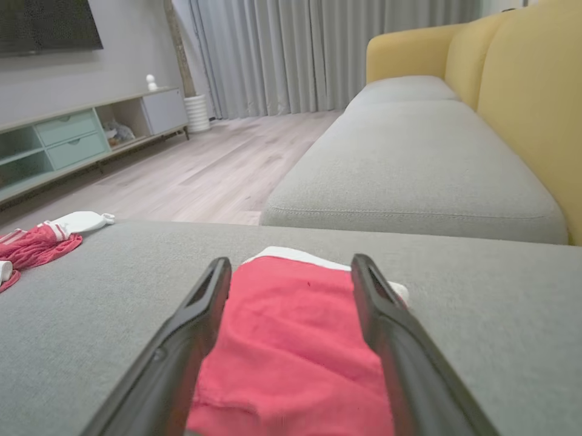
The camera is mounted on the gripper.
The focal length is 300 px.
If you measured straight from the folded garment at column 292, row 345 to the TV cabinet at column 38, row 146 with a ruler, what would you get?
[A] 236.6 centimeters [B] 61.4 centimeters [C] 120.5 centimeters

A

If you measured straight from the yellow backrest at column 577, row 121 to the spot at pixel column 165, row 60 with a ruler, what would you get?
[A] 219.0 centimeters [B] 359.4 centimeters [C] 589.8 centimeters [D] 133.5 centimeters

B

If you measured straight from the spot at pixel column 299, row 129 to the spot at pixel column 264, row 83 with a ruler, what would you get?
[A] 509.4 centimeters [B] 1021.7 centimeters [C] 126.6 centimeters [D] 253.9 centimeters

C

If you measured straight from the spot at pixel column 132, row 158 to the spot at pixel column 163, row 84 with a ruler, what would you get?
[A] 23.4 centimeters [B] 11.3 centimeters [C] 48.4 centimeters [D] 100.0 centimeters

D

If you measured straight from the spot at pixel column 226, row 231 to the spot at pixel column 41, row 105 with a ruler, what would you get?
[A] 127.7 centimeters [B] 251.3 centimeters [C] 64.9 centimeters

B

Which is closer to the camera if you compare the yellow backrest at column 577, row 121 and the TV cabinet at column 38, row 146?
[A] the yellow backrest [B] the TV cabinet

A

